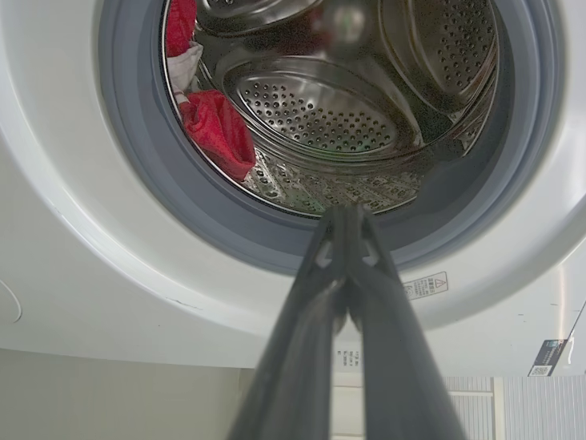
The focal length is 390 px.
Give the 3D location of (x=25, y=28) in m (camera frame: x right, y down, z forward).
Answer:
(-0.195, -0.140, 0.305)

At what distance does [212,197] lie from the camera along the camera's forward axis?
0.404 metres

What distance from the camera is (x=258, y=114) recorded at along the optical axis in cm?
73.7

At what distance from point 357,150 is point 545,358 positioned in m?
0.480

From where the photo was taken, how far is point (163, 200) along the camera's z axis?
0.376 m

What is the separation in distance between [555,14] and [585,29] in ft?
0.079

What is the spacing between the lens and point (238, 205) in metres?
0.423

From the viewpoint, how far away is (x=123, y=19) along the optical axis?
289mm

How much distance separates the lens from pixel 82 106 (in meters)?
0.339

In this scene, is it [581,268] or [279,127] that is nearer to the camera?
[581,268]

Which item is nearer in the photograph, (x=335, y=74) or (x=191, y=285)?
(x=191, y=285)

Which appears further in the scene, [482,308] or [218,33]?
[218,33]

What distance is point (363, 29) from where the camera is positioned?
1.979ft

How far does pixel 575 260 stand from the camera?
1.050 ft

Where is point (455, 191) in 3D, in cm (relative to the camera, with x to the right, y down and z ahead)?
(15.2, -2.6, 35.5)

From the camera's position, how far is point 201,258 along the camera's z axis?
1.370ft

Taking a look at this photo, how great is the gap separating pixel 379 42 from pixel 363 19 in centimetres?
4.4

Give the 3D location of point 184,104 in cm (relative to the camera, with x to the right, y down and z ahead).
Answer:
(-11.4, -12.2, 43.2)

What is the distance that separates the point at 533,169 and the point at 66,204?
409 mm

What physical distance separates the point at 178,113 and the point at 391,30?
0.373 metres

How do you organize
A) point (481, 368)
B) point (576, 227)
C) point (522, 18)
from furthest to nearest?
point (481, 368) > point (576, 227) > point (522, 18)

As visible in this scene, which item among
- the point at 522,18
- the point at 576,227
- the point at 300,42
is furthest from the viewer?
the point at 300,42

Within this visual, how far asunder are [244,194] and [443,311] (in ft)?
0.801
